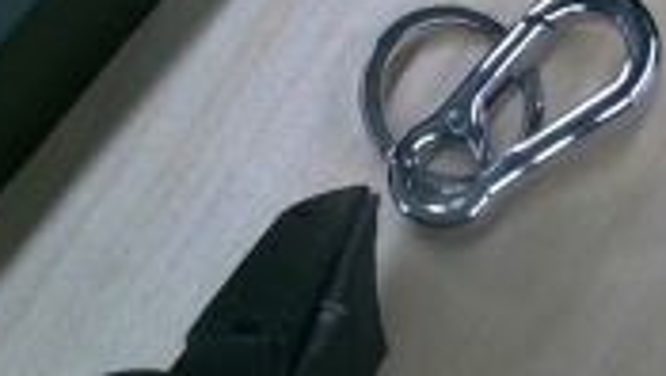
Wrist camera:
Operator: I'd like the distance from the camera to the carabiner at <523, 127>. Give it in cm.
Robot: Approximately 13.1 centimetres.
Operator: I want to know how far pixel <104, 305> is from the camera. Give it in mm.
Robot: 137 millimetres.
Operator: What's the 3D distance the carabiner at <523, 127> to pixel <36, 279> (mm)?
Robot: Estimated: 79 millimetres.
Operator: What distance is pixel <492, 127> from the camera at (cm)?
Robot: Pixel <492, 127> sits about 13.3 centimetres away.
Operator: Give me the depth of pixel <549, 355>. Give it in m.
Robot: That's 0.130 metres.
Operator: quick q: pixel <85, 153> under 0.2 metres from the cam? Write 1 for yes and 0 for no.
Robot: 1
